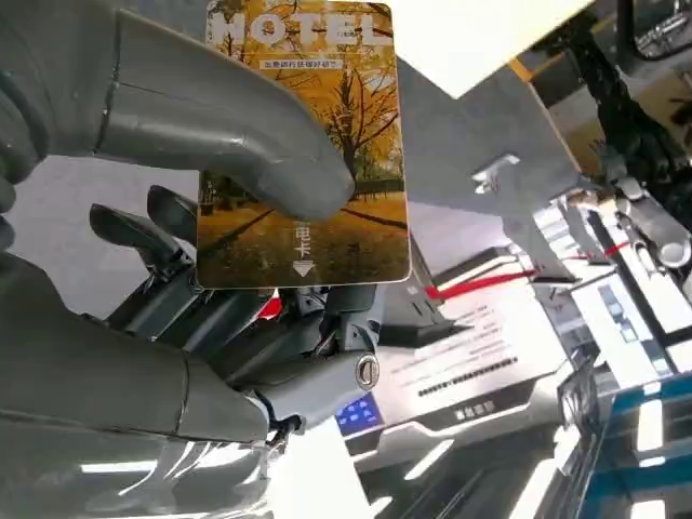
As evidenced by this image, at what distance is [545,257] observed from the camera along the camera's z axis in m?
3.372

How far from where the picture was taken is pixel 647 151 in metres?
1.803

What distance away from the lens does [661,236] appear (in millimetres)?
1619

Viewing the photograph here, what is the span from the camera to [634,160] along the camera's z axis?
180.8cm
